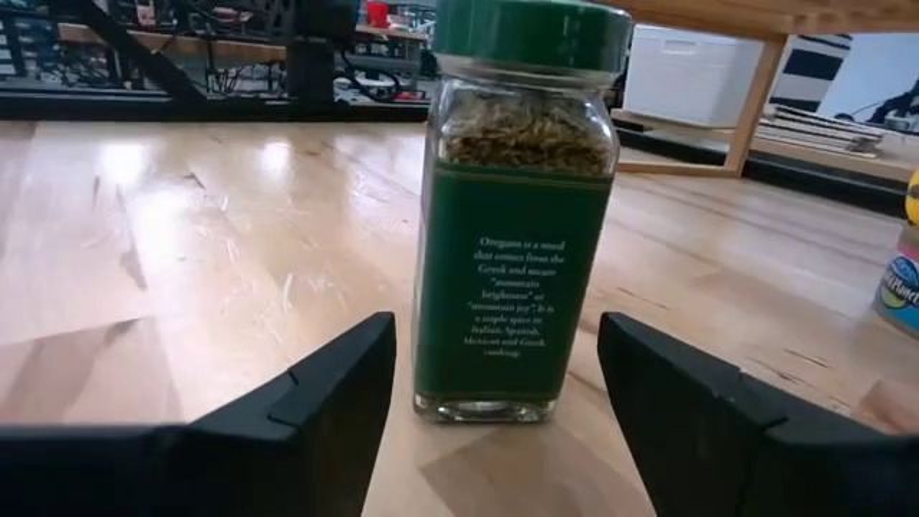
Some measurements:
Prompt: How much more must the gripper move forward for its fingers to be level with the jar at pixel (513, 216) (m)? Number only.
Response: 0.006

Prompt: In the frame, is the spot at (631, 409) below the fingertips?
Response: yes

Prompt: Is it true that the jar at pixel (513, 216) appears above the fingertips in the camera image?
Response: yes

